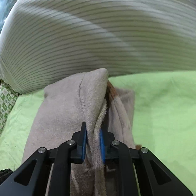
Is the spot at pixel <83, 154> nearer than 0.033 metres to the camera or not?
no

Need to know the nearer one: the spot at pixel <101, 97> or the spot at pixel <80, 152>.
the spot at pixel <80, 152>

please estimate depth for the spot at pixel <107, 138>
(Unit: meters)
0.083 metres

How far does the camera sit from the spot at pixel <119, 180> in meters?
0.040 metres

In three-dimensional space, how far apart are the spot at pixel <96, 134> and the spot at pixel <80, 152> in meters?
0.032 metres

